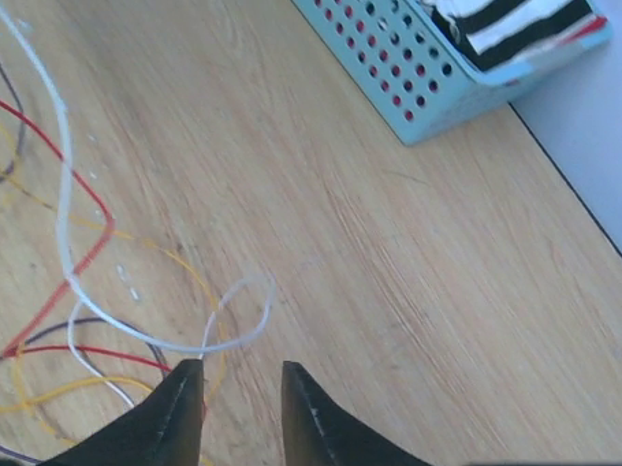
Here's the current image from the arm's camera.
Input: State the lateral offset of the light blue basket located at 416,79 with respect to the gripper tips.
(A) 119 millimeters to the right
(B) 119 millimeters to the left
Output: A
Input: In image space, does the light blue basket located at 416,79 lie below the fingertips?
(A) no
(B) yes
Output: A
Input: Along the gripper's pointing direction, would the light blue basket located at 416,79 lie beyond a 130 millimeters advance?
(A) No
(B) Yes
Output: B
